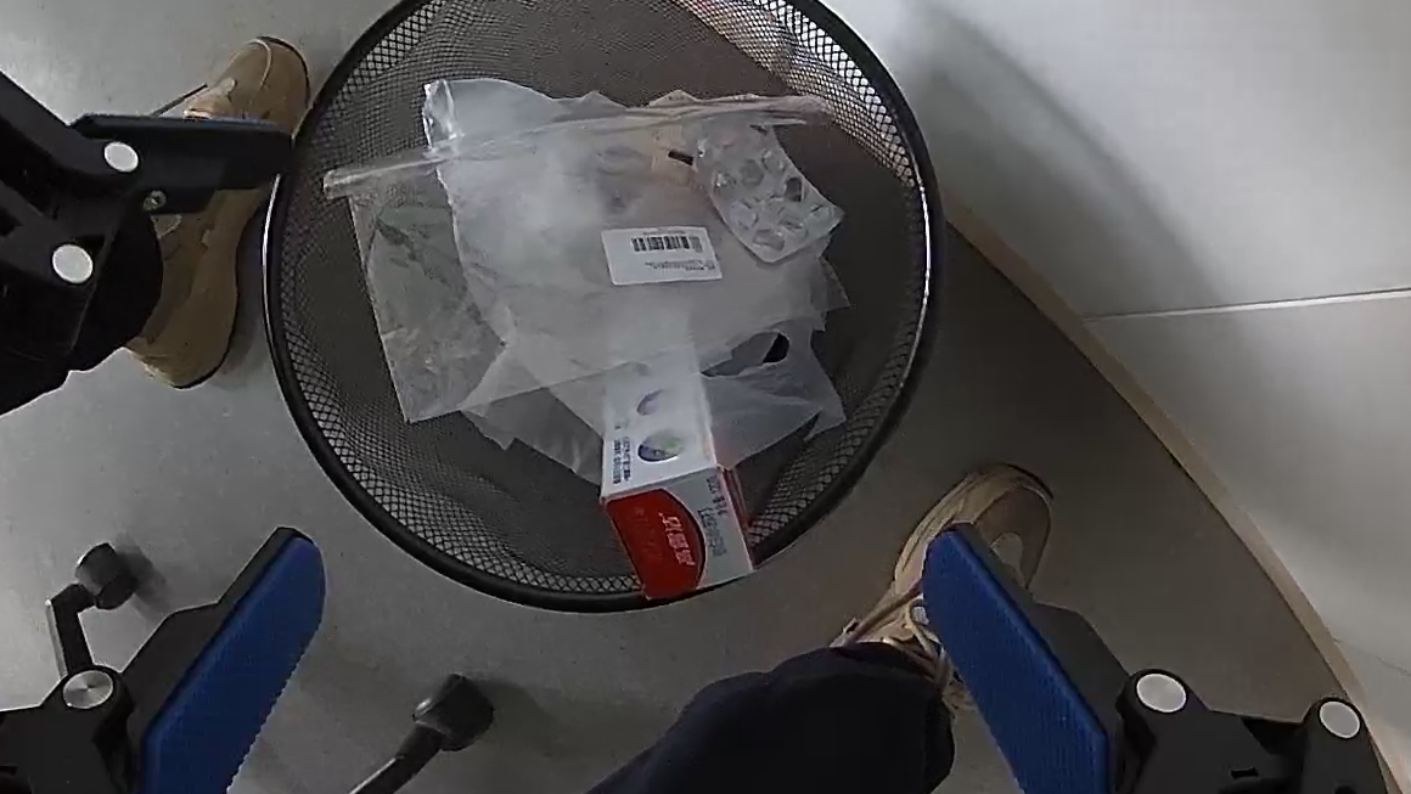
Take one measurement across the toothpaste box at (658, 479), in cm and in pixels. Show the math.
Real size ≈ 4.1 cm
Edge pixels: (601, 498), (718, 461)
Apparent size = √((718 - 601)² + (498 - 461)²) = 123 px
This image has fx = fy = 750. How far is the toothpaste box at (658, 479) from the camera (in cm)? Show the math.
Distance = focal length × real size / apparent size = 750 × 4.1 / 123 = 25.0 cm
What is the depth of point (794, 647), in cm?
50.7
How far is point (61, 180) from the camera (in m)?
0.100
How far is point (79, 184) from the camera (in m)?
0.102
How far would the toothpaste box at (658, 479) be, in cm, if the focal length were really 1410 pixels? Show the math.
Distance = focal length × real size / apparent size = 1410 × 4.1 / 123 = 47.0 cm
